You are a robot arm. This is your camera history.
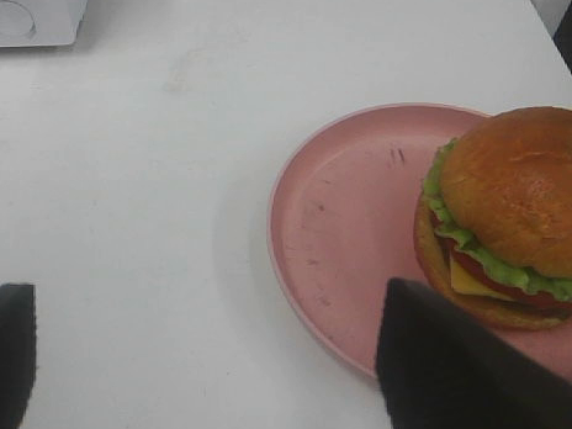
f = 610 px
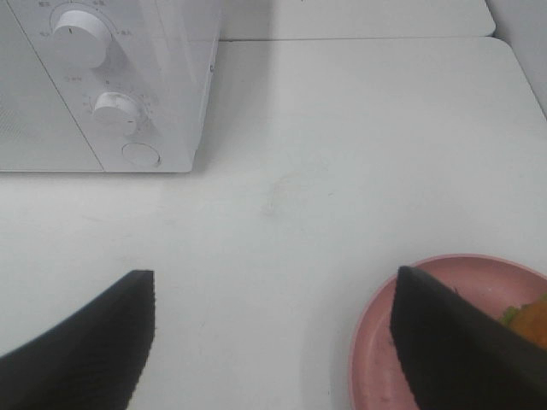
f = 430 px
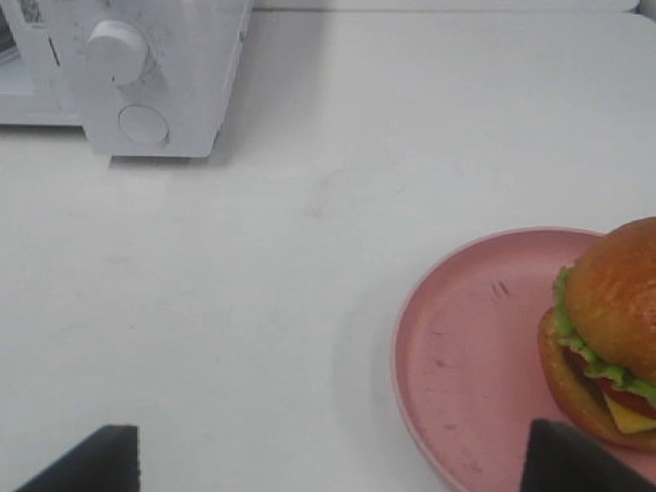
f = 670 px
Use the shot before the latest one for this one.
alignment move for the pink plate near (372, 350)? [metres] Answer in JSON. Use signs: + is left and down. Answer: {"left_m": -0.082, "down_m": 0.171}
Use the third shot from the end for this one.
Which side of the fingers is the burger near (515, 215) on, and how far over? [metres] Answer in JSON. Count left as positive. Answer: {"left_m": -0.151}
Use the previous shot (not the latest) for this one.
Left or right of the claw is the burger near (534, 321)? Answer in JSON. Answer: {"answer": "right"}
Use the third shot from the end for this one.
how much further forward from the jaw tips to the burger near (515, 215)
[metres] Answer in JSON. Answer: {"answer_m": 0.165}
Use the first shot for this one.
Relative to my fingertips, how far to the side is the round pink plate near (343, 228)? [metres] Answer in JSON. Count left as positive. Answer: {"left_m": -0.094}
